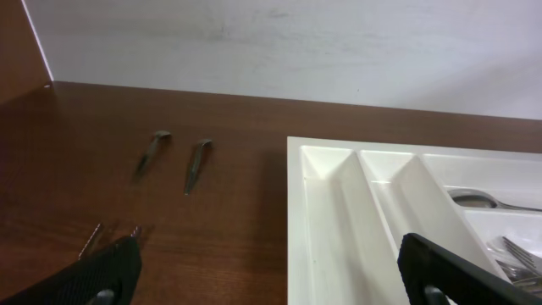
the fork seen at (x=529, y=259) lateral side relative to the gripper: right
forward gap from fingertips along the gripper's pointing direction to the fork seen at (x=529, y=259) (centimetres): 13.6
